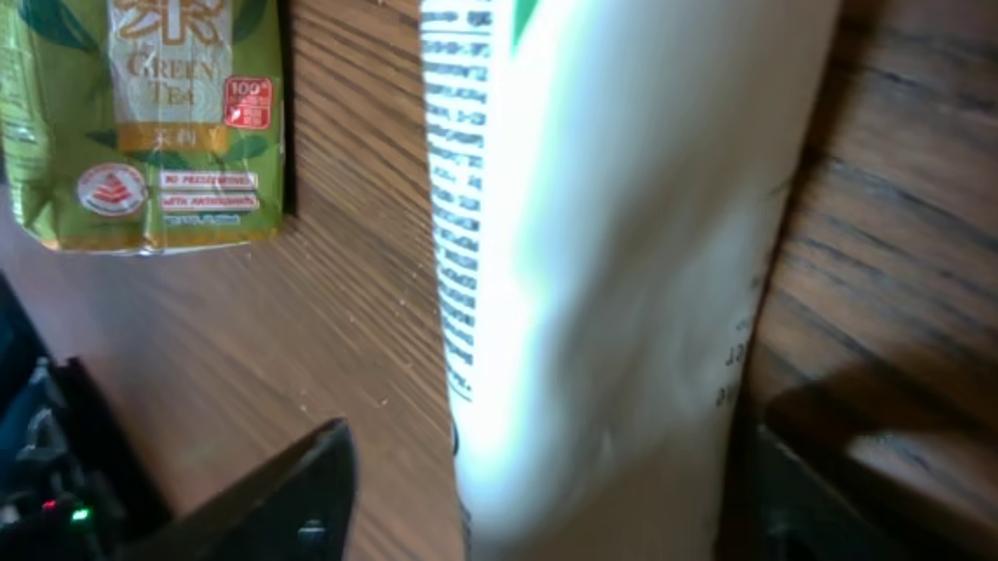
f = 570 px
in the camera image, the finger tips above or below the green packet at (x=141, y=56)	below
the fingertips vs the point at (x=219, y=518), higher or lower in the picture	higher
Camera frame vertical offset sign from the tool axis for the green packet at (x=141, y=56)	up
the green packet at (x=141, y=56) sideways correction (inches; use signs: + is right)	-4
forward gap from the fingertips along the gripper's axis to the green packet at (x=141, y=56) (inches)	3
